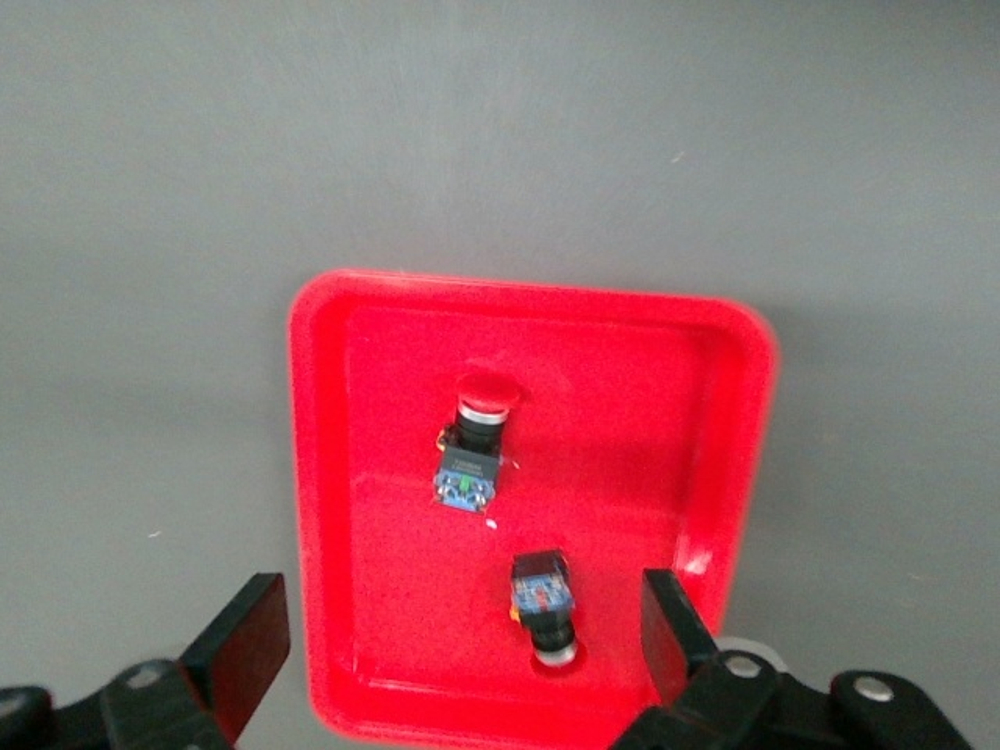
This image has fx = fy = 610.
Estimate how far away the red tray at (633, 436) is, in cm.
36.4
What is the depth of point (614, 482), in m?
0.378
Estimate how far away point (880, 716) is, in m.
0.090
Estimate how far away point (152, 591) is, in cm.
43.4
